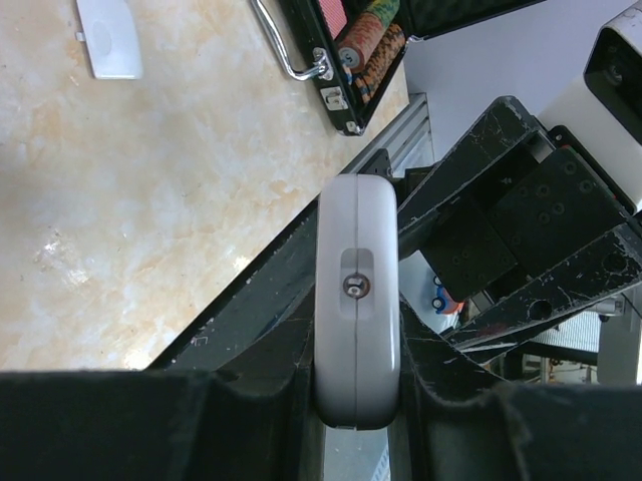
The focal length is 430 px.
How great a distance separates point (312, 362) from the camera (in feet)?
0.308

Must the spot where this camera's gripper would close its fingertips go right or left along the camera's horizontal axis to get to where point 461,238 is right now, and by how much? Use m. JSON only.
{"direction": "right", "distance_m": 0.061}

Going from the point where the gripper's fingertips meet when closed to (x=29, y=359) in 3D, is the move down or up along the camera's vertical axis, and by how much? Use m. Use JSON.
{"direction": "down", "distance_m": 0.050}

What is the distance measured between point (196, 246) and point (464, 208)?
0.231m

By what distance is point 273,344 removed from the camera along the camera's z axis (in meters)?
0.096

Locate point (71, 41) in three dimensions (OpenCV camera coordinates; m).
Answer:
(-0.149, -0.119, 0.270)

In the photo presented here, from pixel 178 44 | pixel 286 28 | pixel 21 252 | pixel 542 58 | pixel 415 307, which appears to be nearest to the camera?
pixel 21 252

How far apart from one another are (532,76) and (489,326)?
0.643m

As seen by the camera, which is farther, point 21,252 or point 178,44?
point 178,44

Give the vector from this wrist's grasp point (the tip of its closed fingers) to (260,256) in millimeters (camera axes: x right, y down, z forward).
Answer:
(-71, -4, 286)

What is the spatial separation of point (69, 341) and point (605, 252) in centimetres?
30.1

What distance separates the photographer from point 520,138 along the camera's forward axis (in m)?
0.174

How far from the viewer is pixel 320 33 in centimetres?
42.4

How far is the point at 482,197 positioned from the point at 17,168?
251 millimetres

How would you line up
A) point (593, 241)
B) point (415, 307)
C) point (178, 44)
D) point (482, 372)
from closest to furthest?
point (482, 372) → point (593, 241) → point (178, 44) → point (415, 307)

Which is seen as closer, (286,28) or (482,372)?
(482,372)

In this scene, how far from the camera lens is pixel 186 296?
0.359 metres

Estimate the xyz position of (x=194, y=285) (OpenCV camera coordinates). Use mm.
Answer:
(-103, 37, 365)

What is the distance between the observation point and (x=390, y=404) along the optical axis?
0.082m

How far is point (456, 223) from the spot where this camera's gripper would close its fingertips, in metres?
0.095

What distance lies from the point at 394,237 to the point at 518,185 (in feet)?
0.417

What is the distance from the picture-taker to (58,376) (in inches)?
1.46

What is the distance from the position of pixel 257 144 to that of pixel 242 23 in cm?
10.5

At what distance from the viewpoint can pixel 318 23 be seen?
0.417 m

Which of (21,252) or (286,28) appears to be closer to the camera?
(21,252)

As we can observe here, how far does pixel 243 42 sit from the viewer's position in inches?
15.37

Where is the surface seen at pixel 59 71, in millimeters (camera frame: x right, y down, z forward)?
(-153, -100, 266)
